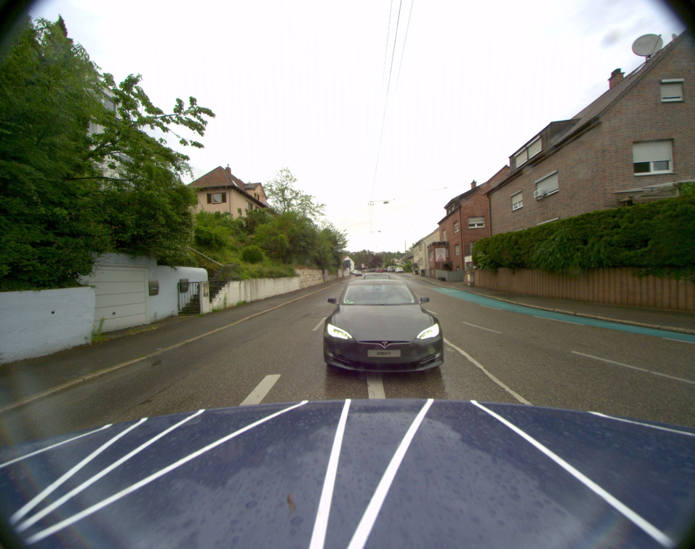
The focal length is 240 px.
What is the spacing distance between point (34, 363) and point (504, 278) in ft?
66.8

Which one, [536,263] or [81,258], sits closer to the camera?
[81,258]

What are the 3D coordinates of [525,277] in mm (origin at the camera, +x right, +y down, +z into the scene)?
(10414, 35, 14361)

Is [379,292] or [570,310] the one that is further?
[570,310]

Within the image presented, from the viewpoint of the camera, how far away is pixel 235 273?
1479cm

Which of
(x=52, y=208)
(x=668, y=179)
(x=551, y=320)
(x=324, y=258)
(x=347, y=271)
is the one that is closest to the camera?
(x=52, y=208)

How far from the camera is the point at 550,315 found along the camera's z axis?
958 centimetres

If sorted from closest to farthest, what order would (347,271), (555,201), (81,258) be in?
(81,258)
(555,201)
(347,271)

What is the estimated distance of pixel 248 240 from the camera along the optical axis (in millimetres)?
22903

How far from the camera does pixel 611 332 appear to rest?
7.04m

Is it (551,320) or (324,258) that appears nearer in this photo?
(551,320)

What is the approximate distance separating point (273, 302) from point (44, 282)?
34.6 ft

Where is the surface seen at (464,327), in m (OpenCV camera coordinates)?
(3.59, 1.56, 7.60)

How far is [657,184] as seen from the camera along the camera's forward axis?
38.3 ft

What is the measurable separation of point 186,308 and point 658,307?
62.7ft

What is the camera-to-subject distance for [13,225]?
4.86 meters

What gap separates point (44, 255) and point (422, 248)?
147ft

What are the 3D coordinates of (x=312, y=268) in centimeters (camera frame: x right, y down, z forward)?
(-480, -113, 3234)

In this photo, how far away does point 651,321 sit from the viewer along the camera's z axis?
7.98m

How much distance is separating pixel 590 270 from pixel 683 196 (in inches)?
155

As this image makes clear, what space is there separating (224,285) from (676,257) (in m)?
18.0

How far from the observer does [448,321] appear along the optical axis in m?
8.61

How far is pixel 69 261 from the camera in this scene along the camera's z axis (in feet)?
18.7
